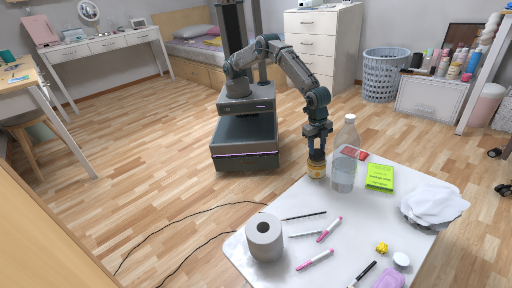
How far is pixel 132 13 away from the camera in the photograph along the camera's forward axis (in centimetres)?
317.9

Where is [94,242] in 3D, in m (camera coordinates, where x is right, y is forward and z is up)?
(-0.870, 1.251, -0.531)

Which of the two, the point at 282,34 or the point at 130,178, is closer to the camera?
the point at 130,178

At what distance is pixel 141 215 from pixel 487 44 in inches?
89.27

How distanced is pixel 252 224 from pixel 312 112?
43.7cm

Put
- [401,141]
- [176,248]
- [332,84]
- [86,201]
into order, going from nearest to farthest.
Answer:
[176,248], [86,201], [401,141], [332,84]

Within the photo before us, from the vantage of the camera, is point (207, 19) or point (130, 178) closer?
point (130, 178)

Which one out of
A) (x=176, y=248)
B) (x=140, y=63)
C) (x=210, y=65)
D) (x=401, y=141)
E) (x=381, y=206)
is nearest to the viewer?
(x=381, y=206)

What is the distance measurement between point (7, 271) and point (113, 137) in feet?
7.999

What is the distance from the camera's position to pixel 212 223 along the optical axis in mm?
1259

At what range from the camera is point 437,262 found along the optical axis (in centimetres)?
96.2

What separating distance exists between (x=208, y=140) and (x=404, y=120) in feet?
5.237

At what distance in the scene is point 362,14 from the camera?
2158 mm

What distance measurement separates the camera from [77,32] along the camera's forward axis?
8.914ft

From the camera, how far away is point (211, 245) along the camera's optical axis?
1.151m

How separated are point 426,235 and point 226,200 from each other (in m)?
0.965

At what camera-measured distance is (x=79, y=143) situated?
2196 millimetres

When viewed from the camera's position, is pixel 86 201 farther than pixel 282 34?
No

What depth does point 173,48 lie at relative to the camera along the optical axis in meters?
3.302

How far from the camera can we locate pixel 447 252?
0.989 meters

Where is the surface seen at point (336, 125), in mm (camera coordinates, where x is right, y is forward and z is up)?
(663, 1911, 152)

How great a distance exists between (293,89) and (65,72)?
2.869 m

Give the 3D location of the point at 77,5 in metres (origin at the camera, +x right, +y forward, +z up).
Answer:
(-2.074, 2.698, 1.609)
